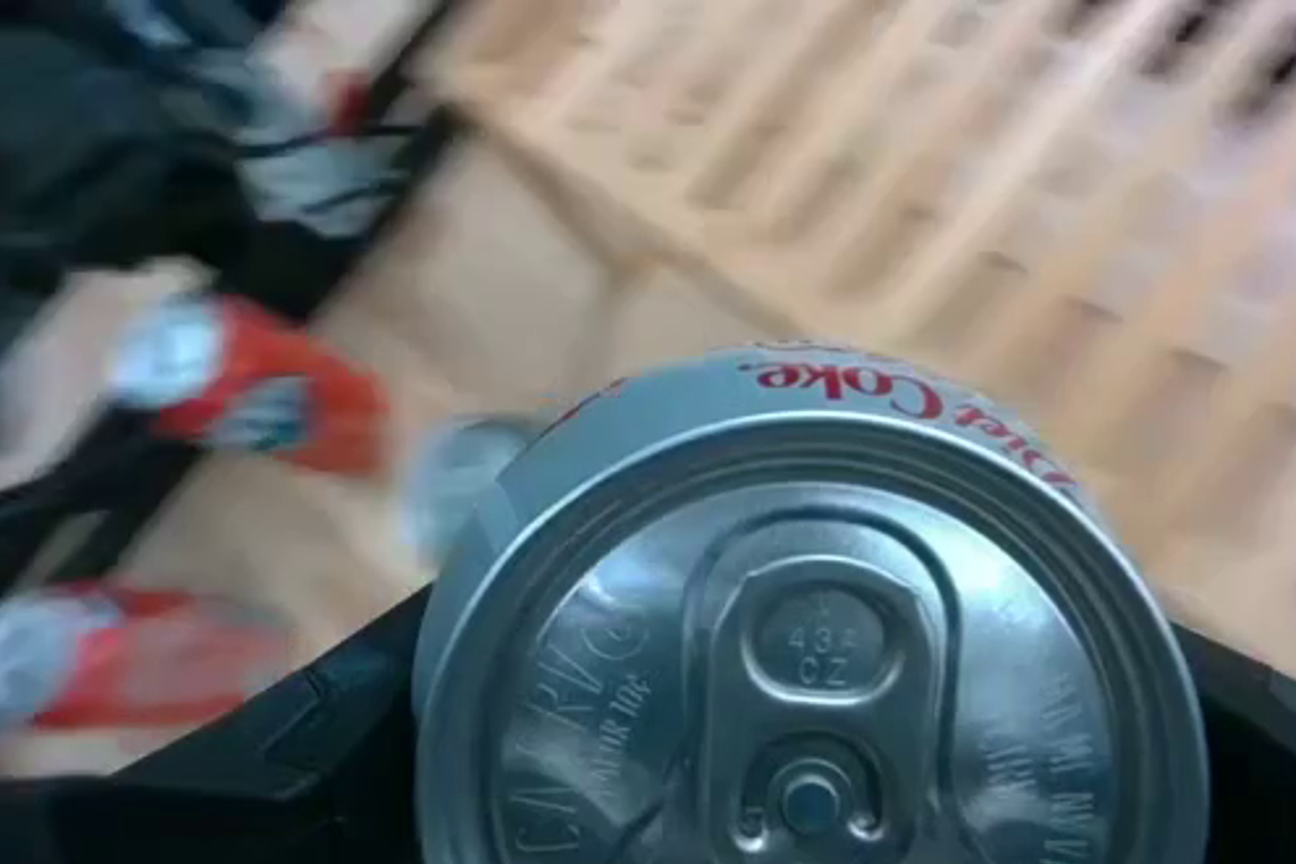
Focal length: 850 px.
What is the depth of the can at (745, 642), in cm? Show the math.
Physical size ≈ 6.4 cm
Edges: (420, 642), (1174, 642)
Apparent size = 1174 − 420 = 754 px
Distance = focal length × physical size / apparent size = 850 × 6.4 / 754 = 7.2 cm
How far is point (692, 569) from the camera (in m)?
0.07
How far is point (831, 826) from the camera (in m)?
0.07
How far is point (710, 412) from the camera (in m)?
0.07
